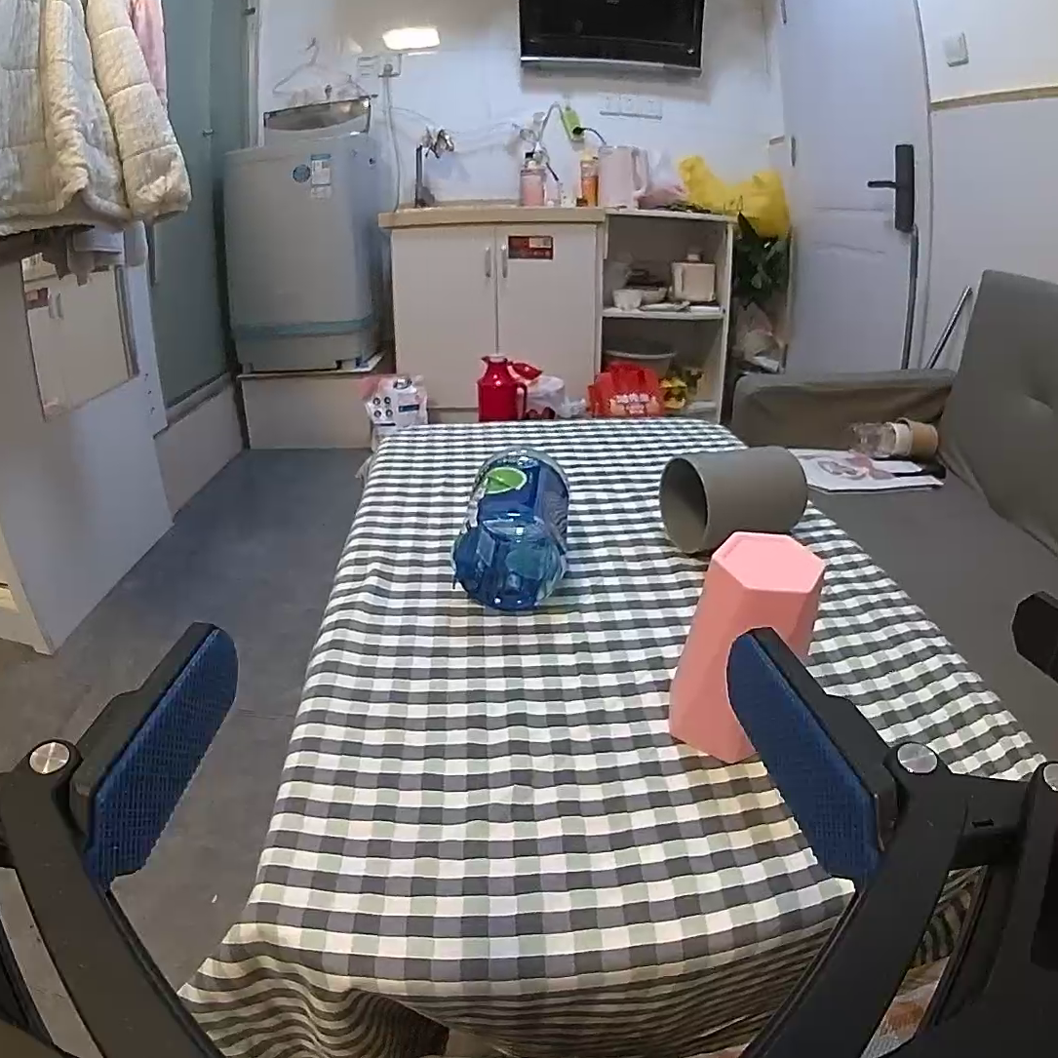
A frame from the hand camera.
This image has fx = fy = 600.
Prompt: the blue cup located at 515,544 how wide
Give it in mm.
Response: About 62 millimeters, judging by the image.

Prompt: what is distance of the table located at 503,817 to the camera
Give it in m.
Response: Roughly 0.22 meters.

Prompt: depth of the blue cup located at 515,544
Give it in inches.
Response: It's roughly 14 inches from the lens.

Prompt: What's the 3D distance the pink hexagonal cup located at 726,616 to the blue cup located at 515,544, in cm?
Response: Somewhere around 14 centimeters.

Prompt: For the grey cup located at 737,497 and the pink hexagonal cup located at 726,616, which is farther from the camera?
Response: The grey cup is deeper.

